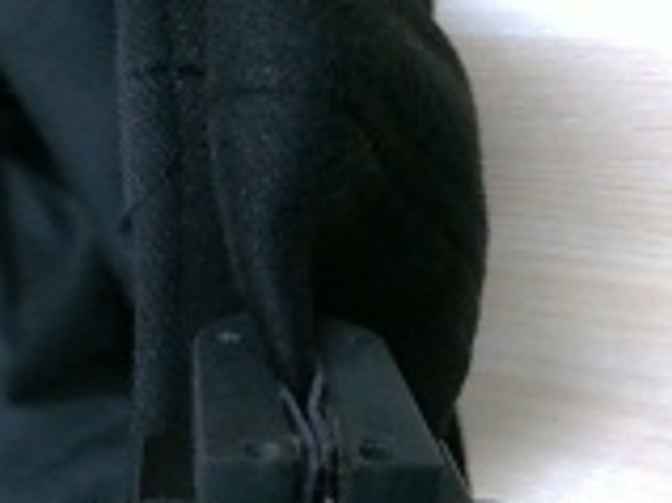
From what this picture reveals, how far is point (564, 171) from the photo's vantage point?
0.752ft

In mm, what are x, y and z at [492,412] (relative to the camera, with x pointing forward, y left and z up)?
(235, -38, -40)

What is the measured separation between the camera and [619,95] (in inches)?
8.88

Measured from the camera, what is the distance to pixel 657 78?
0.731 feet

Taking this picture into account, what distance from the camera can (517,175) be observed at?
23.3 centimetres

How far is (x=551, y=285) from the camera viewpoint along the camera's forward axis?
0.230 metres

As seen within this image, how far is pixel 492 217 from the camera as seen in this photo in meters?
0.235

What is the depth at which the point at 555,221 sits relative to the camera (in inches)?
9.05

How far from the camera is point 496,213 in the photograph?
23.5cm

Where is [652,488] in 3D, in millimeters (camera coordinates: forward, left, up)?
(222, -73, -55)

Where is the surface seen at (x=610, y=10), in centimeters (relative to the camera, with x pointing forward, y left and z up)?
(22.7, -6.1, 5.4)

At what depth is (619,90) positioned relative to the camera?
225 millimetres
